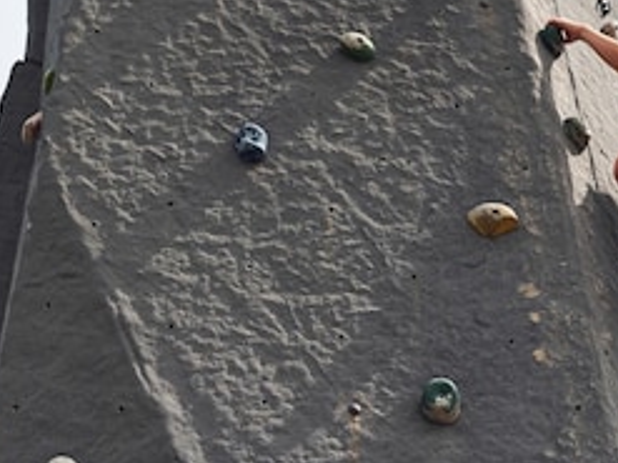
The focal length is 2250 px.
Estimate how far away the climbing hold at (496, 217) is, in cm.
453.9
